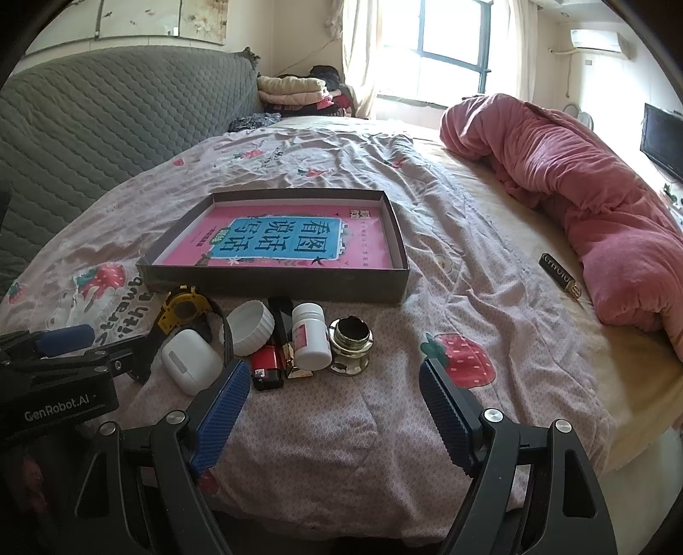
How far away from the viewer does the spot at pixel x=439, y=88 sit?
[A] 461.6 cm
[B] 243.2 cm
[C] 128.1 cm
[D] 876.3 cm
B
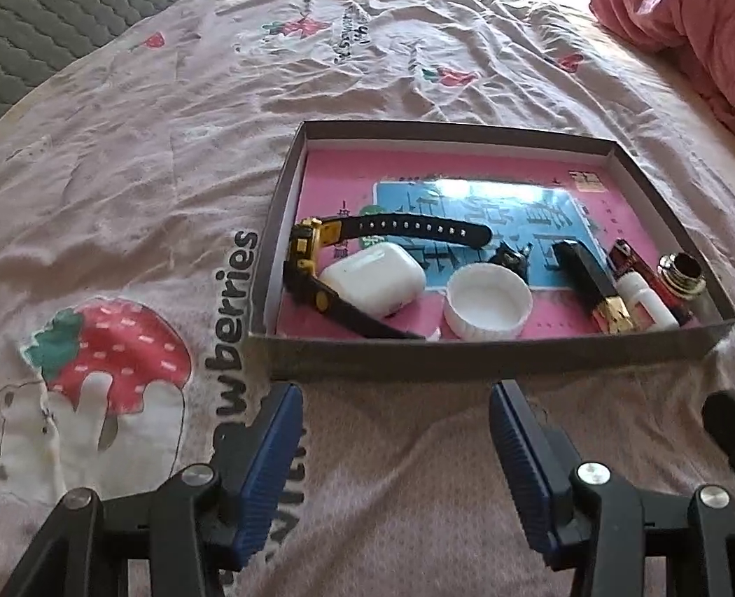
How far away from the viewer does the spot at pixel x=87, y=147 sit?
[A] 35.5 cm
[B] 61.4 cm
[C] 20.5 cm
A
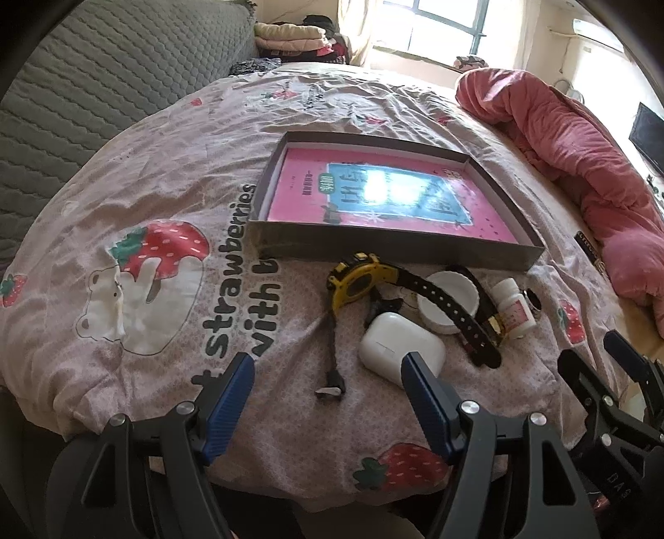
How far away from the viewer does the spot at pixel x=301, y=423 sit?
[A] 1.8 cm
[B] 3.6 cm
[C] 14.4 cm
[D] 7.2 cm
C
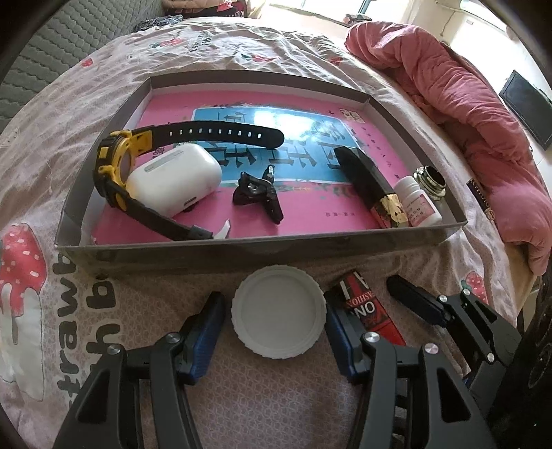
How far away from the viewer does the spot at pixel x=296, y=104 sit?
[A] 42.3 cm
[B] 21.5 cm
B
